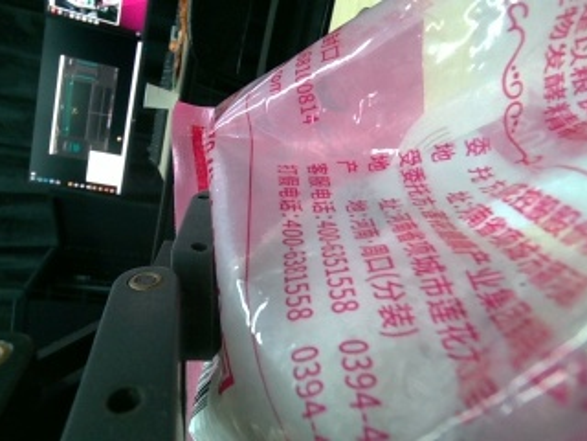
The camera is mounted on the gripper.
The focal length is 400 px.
Point x=143, y=223 lies at roughly 5.2 ft from the camera.
Point x=125, y=136 lies at roughly 4.6 ft from the camera.
Point x=81, y=113 lies at roughly 4.4 ft from the camera.
Point x=153, y=28 lies at roughly 4.5 ft from the camera.
Point x=338, y=116 lies at roughly 0.4 ft from the camera.
